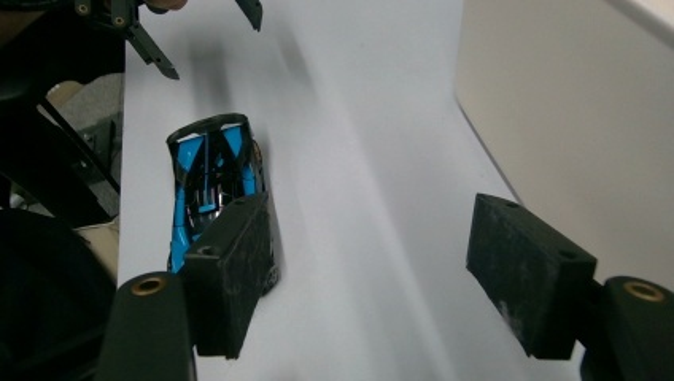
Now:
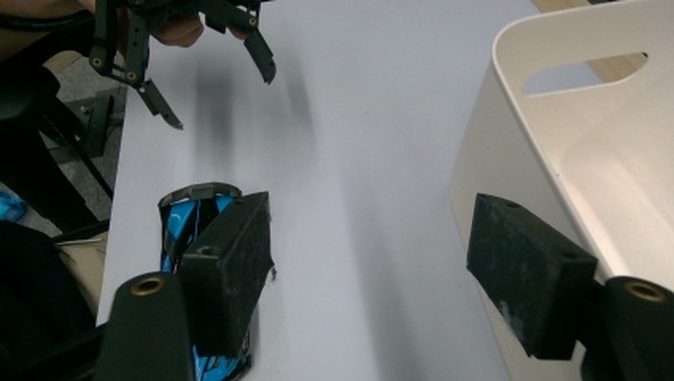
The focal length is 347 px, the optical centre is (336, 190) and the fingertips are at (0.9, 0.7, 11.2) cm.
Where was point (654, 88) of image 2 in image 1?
out of view
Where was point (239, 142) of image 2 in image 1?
[238, 101]
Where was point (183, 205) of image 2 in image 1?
[191, 141]
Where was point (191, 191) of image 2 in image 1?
[198, 126]
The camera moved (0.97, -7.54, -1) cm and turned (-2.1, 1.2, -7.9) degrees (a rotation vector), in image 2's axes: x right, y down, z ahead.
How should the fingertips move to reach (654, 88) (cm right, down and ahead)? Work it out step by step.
Match in image 1: out of view, so can't triangulate
Estimated depth ~ 24.5 cm
Right of the camera ~ 22.6 cm
Down from the camera ~ -7.3 cm
Offset = (right, down, depth) - fingertips = (22.6, -7.3, 24.5) - (0.9, 0.7, 11.2) = (21.7, -8.0, 13.3) cm
Is that point where the fingertips would close? no
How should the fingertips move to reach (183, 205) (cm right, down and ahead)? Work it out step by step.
Match in image 1: (191, 141)
Lens distortion: small
Without the rotation = (191, 141) rotated by (2.1, -1.2, 7.9) degrees = (191, 107)
Disparity in y = 107 - 205 = -98 px
Pixels from centre = 107 - 190 = -83 px
Depth = (focal length * move down - pixels from centre * move ahead) / disparity = (347 * (-7.54) - (-83) * (-1)) / (-98) = (-2616.38 - 83) / (-98) = -2699.38 / (-98) = 27.5 cm
Right of the camera = (x - centre x) * depth / focal length = (183 - 336) * 27.5 / 347 = -12.1 cm
Down from the camera = (y - centre y) * depth / focal length = (205 - 190) * 27.5 / 347 = 1.2 cm
Offset = (right, down, depth) - fingertips = (-12.1, 1.2, 27.5) - (0.9, 0.7, 11.2) = (-13.0, 0.5, 16.3) cm
Is that point where the fingertips would close? no
